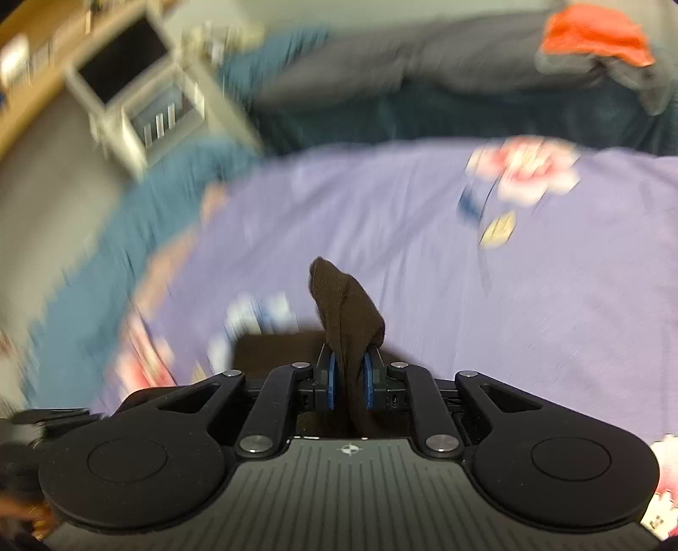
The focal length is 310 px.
The surface at (x=549, y=266) sits 25.5 centimeters from the camera.
Looking at the surface at (x=330, y=107) and the surface at (x=594, y=413), the one further back is the surface at (x=330, y=107).
Out of the surface at (x=417, y=406) and the surface at (x=162, y=121), the one further from the camera is the surface at (x=162, y=121).
The camera's distance to the surface at (x=443, y=22) comes out to 84.7 centimeters.
Seen from the camera, the surface at (x=600, y=132) lies at a depth of 53.2 centimeters.
